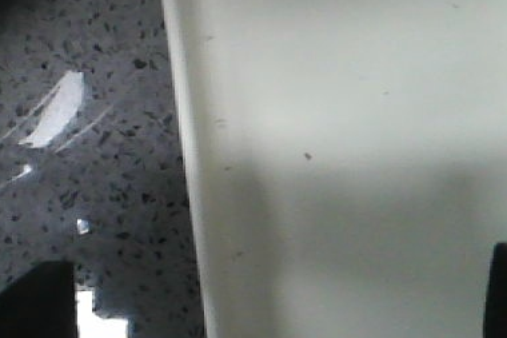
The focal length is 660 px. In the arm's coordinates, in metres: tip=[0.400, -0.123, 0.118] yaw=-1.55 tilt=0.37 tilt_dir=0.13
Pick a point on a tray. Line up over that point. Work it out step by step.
Tray: pixel (423, 74)
Where the gripper would land: (283, 251)
Error right in the picture ~ 0.033 m
Error up in the picture ~ 0.044 m
Picture right, in the arm's axes = (cos(yaw), sin(yaw)) = (cos(-1.55), sin(-1.55)) = (0.021, -1.000)
Picture up, in the arm's axes = (-sin(yaw), cos(yaw)) = (1.000, 0.021)
Move = error right * picture right + error up * picture up = 0.033 * (0.021, -1.000) + 0.044 * (1.000, 0.021) = (0.045, -0.032) m
New position = tip + move = (0.400, -0.123) + (0.045, -0.032) = (0.445, -0.155) m
Length of the move = sqrt(0.045**2 + (-0.032)**2) = 0.055 m
Lined up to begin with (within 0.02 m)? 0.055 >= 0.02, so no
